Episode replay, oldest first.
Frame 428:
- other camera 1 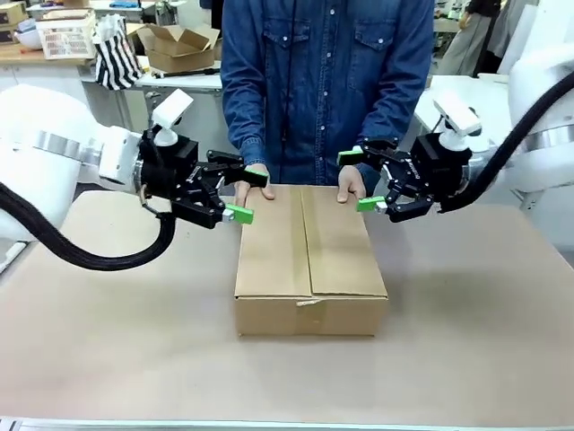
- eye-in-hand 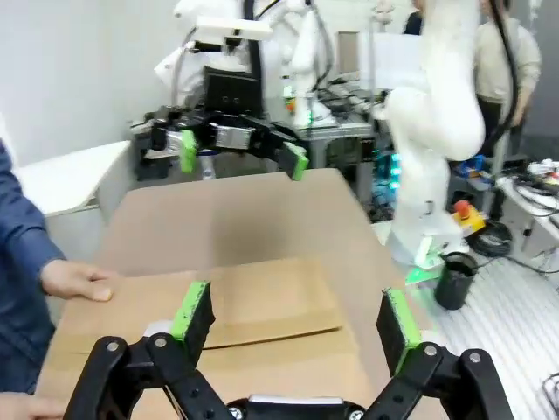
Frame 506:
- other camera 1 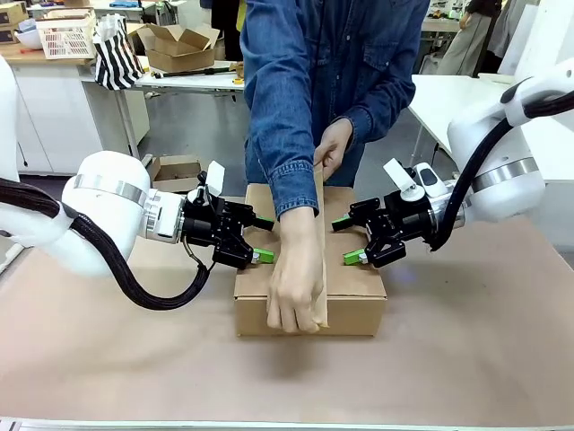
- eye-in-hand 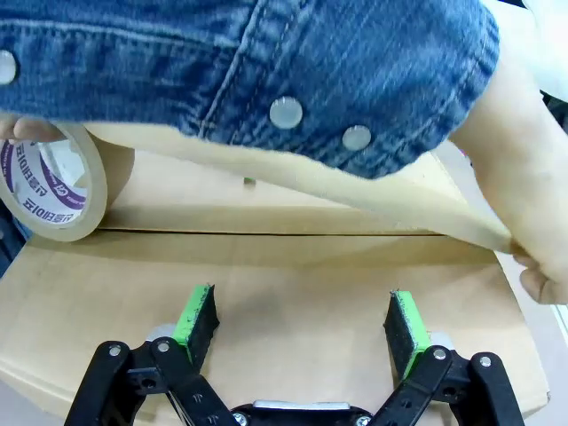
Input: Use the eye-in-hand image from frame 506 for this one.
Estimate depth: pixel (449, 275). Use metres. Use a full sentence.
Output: Relative to the camera, pixel (449, 275) sits at a depth of 0.159 m.
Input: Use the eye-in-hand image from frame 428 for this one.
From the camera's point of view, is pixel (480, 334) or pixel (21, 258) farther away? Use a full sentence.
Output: Of pixel (21, 258) and pixel (480, 334), the more remote from the camera is pixel (480, 334).
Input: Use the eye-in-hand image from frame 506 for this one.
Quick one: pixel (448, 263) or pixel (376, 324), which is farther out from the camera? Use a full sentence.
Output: Of pixel (376, 324) and pixel (448, 263), the one sitting further away is pixel (448, 263).
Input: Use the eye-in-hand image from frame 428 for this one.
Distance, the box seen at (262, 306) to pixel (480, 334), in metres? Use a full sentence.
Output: The estimated distance from pixel (480, 334) to the box seen at (262, 306) is 0.482 m.
